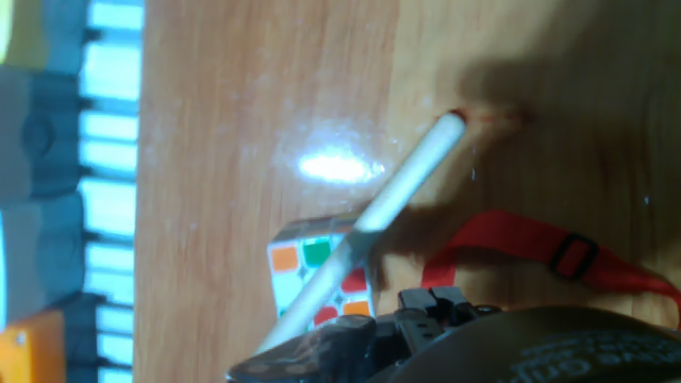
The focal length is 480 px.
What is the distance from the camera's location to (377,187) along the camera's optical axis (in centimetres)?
31.4

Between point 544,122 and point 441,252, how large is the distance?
10.3 centimetres

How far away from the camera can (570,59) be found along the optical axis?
29.4 centimetres

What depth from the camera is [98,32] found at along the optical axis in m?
0.321

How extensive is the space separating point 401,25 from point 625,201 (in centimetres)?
17.7

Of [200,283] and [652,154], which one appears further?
[200,283]

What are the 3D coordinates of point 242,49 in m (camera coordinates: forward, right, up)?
(0.312, -0.068, 0.094)

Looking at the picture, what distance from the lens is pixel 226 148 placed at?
0.320m

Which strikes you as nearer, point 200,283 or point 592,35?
point 592,35

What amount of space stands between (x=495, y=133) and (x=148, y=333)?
274 millimetres

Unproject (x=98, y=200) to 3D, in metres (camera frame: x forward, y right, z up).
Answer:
(0.336, -0.173, -0.004)

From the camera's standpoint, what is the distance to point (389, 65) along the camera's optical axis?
30.4cm

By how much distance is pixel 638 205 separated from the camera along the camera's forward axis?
0.300 m

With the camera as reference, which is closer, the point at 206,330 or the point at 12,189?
the point at 12,189

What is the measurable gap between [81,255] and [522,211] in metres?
0.302

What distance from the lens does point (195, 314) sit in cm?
33.8

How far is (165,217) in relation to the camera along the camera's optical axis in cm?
33.0

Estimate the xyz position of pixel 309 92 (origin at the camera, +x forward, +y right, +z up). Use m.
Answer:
(0.311, -0.025, 0.066)

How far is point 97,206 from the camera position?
1.104 ft

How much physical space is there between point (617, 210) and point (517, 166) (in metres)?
0.067

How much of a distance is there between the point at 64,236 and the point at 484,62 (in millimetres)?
295
